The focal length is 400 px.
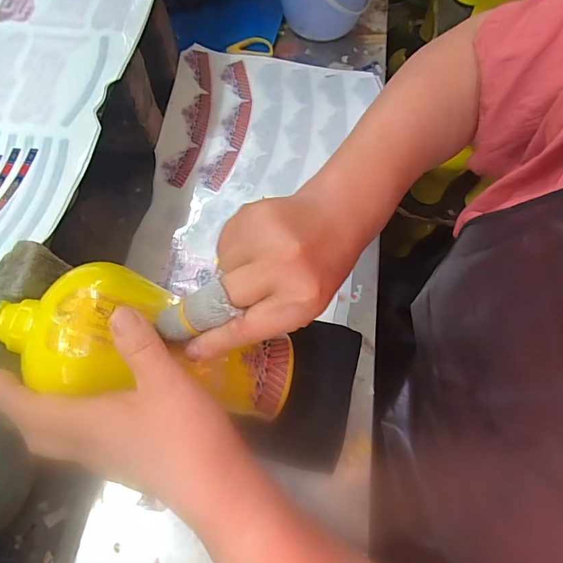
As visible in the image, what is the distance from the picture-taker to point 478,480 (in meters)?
0.226

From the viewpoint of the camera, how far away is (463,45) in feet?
1.003

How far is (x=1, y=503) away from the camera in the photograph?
1.056ft

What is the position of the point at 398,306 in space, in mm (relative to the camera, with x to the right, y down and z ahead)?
(133, 29, 446)

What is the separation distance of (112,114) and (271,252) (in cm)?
33.3

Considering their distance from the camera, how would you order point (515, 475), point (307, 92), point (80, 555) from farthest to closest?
point (307, 92) > point (80, 555) > point (515, 475)

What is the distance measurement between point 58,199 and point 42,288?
3.46 inches

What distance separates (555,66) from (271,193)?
298 millimetres

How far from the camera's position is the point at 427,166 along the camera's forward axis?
12.60 inches

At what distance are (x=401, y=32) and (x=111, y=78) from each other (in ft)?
3.477

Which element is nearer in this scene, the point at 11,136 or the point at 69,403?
the point at 69,403

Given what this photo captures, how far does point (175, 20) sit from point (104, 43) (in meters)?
0.246

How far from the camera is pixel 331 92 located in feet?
1.769

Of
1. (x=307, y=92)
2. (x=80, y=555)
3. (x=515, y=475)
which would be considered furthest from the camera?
(x=307, y=92)

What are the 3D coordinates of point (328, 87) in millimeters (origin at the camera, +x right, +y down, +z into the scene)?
(65, -262, 541)

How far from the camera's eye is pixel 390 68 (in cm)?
110.5

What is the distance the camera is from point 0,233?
31.1cm

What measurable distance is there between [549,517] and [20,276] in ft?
1.092

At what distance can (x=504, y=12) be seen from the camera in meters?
0.293

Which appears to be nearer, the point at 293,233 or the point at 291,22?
the point at 293,233

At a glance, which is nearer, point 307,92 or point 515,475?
point 515,475

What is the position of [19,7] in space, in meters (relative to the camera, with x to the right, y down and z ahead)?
(-0.259, -0.271, 0.402)

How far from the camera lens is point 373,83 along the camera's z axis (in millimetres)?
551
